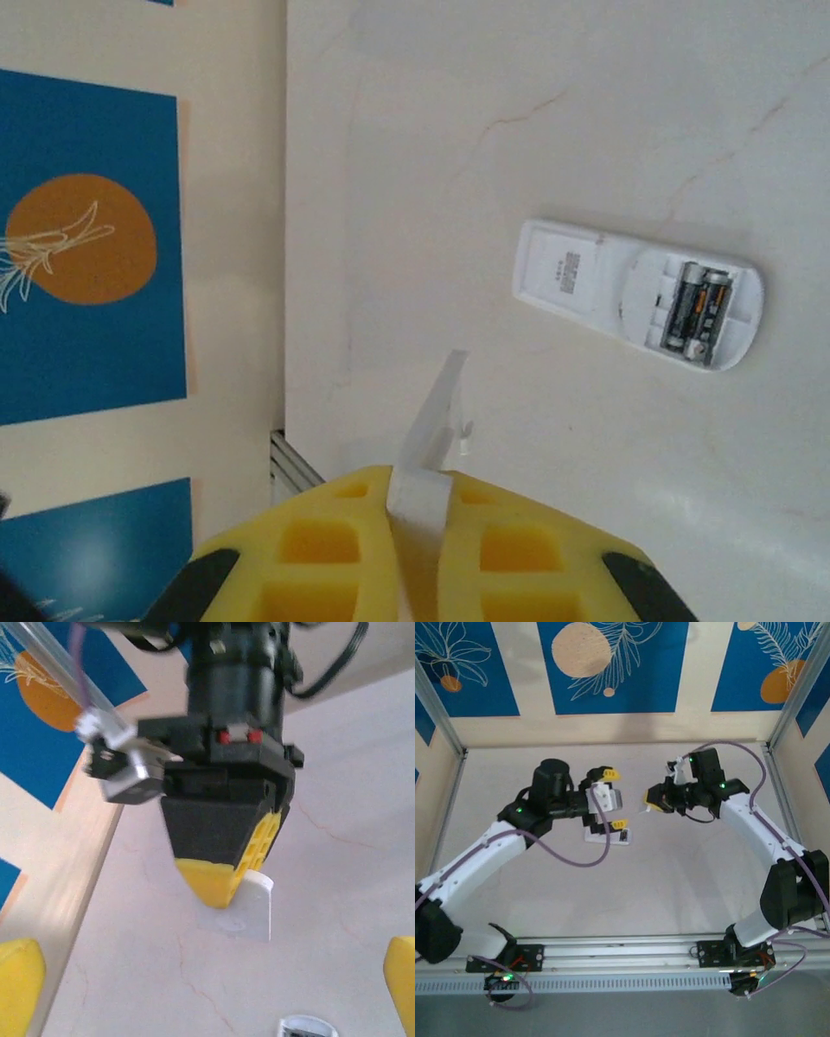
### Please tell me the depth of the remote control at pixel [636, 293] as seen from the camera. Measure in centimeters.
Roughly 26.3 cm.

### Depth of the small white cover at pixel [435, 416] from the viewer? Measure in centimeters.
It's about 9.1 cm away.

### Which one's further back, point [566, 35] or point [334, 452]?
Farther: point [334, 452]

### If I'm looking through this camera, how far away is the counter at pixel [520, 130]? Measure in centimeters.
It's about 34.6 cm away.

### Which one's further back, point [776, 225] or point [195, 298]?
I'd go with point [195, 298].

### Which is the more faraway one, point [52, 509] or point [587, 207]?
Point [52, 509].

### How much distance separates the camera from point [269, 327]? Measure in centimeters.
78.7 cm from the camera.

